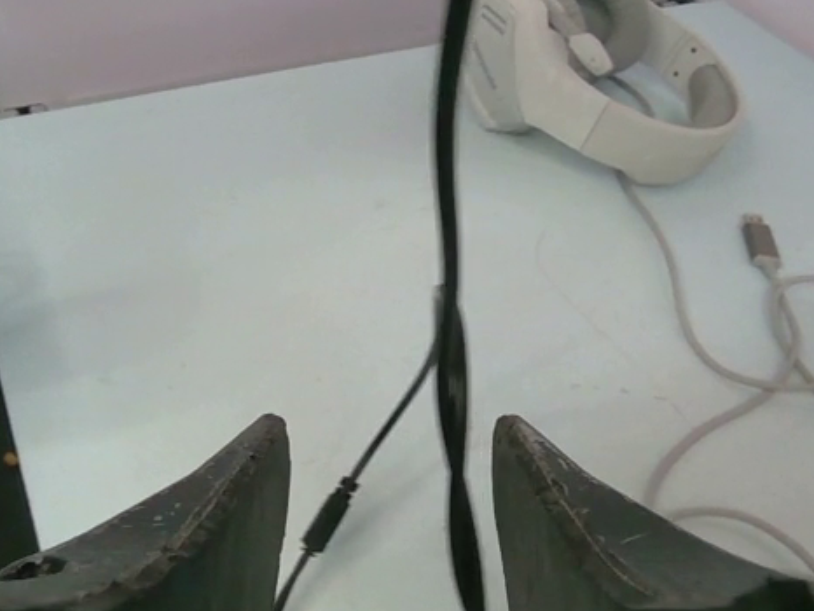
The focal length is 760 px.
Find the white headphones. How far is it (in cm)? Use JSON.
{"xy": [566, 18], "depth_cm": 48.1}
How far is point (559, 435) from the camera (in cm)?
37.8
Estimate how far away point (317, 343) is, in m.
0.403
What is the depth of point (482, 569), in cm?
32.7
